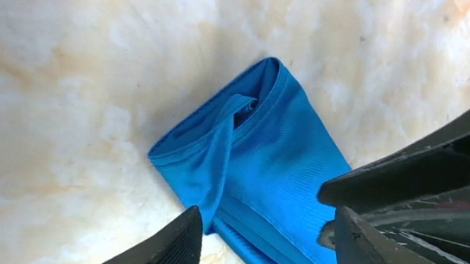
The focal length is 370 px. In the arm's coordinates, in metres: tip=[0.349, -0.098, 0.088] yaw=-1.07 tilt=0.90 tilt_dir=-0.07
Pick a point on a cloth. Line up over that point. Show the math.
Cloth: at (245, 159)
Spot straight below the gripper: (211, 192)
Offset right in the picture ~ 0.026 m
Offset up in the picture ~ 0.014 m
Picture right, in the arm's axes = (cos(yaw), sin(yaw)) = (cos(-1.07), sin(-1.07)) = (0.480, -0.877)
Picture up, in the arm's axes = (-sin(yaw), cos(yaw)) = (0.877, 0.480)
Move = offset right * picture right + offset up * picture up = 0.026 * (0.480, -0.877) + 0.014 * (0.877, 0.480) = (0.025, -0.016) m
Target = tip + move = (0.349, -0.098) + (0.025, -0.016) = (0.374, -0.114) m
Length of the move = sqrt(0.025**2 + (-0.016)**2) = 0.030 m
Lined up before moving (within 0.02 m)? 0.030 >= 0.02, so no
